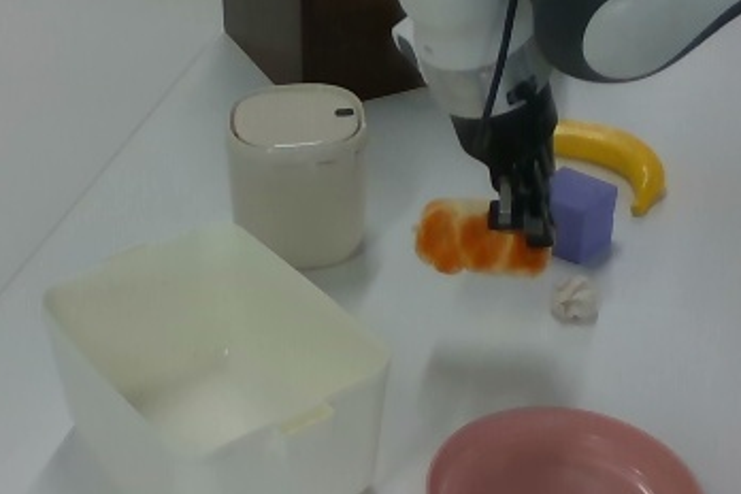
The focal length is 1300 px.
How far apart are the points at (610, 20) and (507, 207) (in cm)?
24.0
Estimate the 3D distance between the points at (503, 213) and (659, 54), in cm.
22.5
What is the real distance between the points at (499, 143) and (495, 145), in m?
0.004
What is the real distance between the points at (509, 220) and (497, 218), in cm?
1.0
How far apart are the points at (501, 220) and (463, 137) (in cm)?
6.9
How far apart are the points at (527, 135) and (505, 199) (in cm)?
5.6
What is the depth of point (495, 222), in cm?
97.7
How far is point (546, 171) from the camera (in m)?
1.015
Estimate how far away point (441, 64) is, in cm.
89.4
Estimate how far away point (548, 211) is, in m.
1.051
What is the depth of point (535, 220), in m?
1.004
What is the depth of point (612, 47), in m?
0.762
